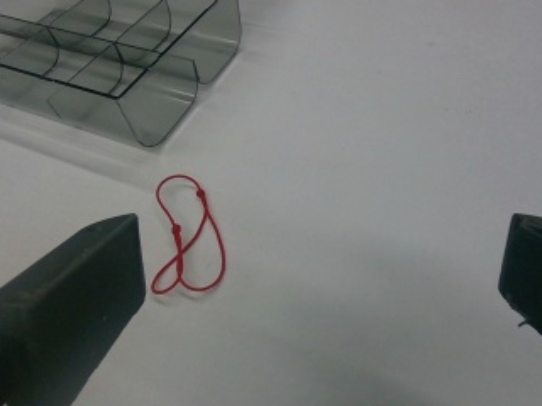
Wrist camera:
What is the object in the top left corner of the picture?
A clear plastic holder with dividers
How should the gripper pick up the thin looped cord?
Pinch one of its strands close to the table surface and lift gently.
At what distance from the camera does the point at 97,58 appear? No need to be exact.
approx. 26 centimetres
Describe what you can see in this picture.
A thin red cord with small knots lies loosely looped on a plain white surface. A clear, grey-tinted plastic holder with dividers sits behind it, partly out of view. The dark fingers of a gripper show at the left and right edges.
